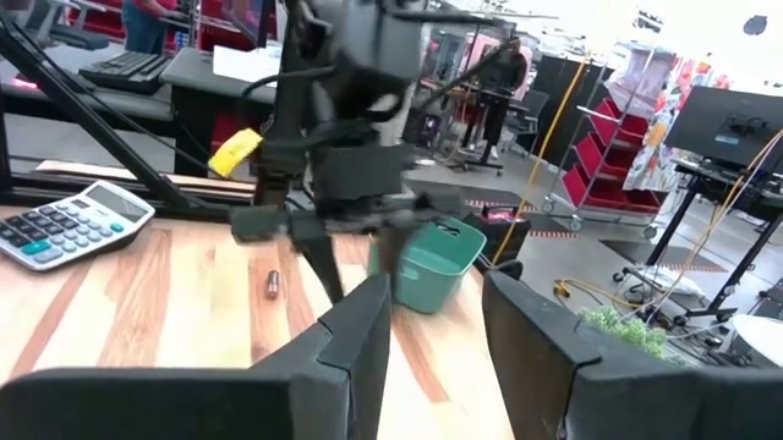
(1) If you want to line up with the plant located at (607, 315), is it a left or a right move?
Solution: Right
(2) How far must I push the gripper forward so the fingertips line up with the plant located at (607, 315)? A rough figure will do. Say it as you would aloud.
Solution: Ten inches
